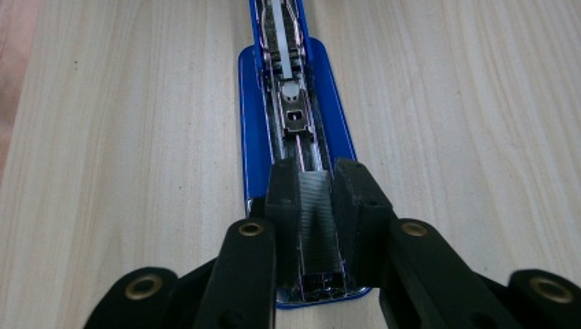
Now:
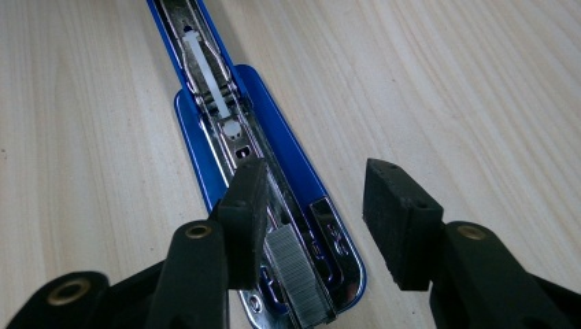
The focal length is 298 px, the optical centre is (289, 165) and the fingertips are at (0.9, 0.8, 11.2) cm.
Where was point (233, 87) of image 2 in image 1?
[302, 52]
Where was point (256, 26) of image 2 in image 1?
[335, 7]
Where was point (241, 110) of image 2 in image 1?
[303, 77]
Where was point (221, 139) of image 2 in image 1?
[277, 97]
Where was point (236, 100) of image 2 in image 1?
[301, 66]
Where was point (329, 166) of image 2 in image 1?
[371, 158]
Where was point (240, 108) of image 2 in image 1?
[302, 75]
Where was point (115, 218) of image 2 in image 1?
[155, 150]
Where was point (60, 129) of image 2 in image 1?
[129, 56]
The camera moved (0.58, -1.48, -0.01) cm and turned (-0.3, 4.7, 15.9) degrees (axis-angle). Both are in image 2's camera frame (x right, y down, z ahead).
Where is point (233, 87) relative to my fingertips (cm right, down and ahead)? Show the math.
Match in image 1: (302, 52)
Lens distortion: small
With the camera's turn undone = (302, 52) rotated by (0.3, -4.7, -15.9) degrees = (246, 54)
Parallax in y = 54 - 87 = -33 px
Pixels from centre = 54 - 165 = -111 px
Depth = (focal length * move down - pixels from centre * move ahead) / parallax = (298 * (-1.48) - (-111) * (-0.01)) / (-33) = (-441.04 - 1.11) / (-33) = -442.15 / (-33) = 13.4 cm
Right of the camera = (x - centre x) * depth / focal length = (233 - 289) * 13.4 / 298 = -2.5 cm
Down from the camera = (y - centre y) * depth / focal length = (87 - 165) * 13.4 / 298 = -3.5 cm
Offset = (right, down, depth) - fingertips = (-2.5, -3.5, 13.4) - (0.9, 0.8, 11.2) = (-3.4, -4.3, 2.2) cm
Between the fingers? no
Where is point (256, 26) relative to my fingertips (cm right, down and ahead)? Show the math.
Match in image 1: (335, 7)
Lens distortion: small
With the camera's turn undone = (335, 7) rotated by (0.3, -4.7, -15.9) degrees = (266, 2)
Parallax in y = 2 - 26 = -24 px
Pixels from centre = 2 - 165 = -163 px
Depth = (focal length * move down - pixels from centre * move ahead) / parallax = (298 * (-1.48) - (-163) * (-0.01)) / (-24) = (-441.04 - 1.63) / (-24) = -442.67 / (-24) = 18.4 cm
Right of the camera = (x - centre x) * depth / focal length = (256 - 289) * 18.4 / 298 = -2.0 cm
Down from the camera = (y - centre y) * depth / focal length = (26 - 165) * 18.4 / 298 = -8.6 cm
Offset = (right, down, depth) - fingertips = (-2.0, -8.6, 18.4) - (0.9, 0.8, 11.2) = (-2.9, -9.4, 7.2) cm
Between the fingers? no
